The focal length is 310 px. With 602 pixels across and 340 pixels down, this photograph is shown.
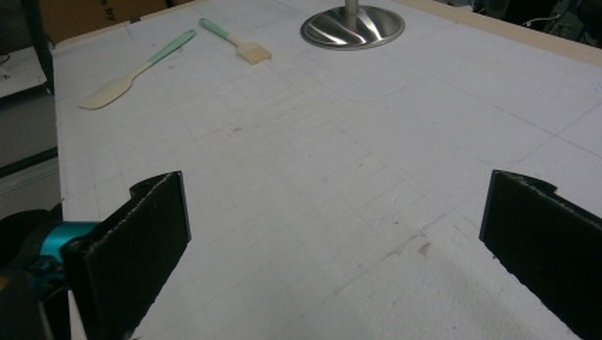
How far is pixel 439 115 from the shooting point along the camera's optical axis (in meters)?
0.286

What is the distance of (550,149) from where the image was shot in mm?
242

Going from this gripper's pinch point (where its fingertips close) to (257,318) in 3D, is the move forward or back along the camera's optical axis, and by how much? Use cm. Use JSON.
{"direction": "forward", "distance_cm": 6.5}

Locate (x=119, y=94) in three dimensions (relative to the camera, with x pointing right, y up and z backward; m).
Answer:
(-0.222, 0.092, -0.376)

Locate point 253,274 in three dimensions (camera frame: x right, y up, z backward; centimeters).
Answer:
(-3.0, -6.7, -19.7)

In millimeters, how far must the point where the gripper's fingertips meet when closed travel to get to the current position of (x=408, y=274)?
109

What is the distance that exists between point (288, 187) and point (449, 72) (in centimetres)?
22.6

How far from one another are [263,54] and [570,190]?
1.136 ft

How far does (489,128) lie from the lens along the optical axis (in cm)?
26.7

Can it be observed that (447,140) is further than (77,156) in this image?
No

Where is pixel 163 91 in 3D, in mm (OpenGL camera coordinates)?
(-166, 95, -372)

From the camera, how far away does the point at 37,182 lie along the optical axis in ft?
3.893

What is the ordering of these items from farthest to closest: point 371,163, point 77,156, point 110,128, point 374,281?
point 110,128 > point 77,156 > point 371,163 > point 374,281

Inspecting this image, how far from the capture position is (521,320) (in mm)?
162

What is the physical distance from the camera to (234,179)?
10.12 inches

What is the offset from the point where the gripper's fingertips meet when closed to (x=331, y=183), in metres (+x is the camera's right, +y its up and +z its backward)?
(0.015, -0.004, -0.130)

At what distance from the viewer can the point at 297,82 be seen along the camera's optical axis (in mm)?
353

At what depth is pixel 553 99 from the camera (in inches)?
11.19

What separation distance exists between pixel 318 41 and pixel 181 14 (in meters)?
0.304

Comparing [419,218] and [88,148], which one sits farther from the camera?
[88,148]

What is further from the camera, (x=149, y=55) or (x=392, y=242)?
(x=149, y=55)

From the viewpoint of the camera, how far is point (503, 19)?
53.25 inches

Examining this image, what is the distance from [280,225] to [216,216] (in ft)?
0.166

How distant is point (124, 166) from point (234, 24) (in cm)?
31.8

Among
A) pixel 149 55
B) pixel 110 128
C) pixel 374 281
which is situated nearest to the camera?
pixel 374 281

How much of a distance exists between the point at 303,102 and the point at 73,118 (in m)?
0.266

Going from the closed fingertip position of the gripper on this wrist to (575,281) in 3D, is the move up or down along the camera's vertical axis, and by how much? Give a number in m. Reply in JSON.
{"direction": "down", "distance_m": 0.017}
